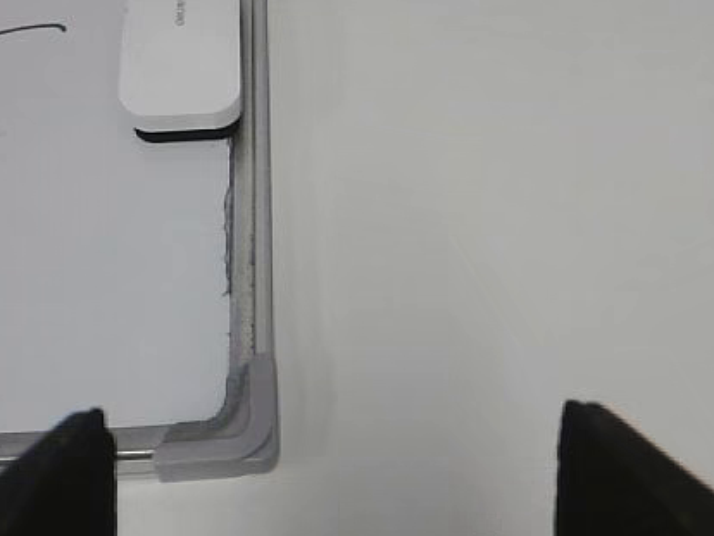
lens-to-eraser at x=183, y=62 distance: 433 mm.
farther-by the surface at x=349, y=16 vs the surface at x=663, y=281: 119 mm.
the surface at x=507, y=199 to the eraser at x=183, y=62 straight line: 179 mm.
camera-to-surface at x=81, y=193 distance: 413 mm.
camera depth of the surface at x=661, y=276: 401 mm.
the surface at x=490, y=385 z-depth: 363 mm.
viewer distance to the surface at x=637, y=14: 527 mm.
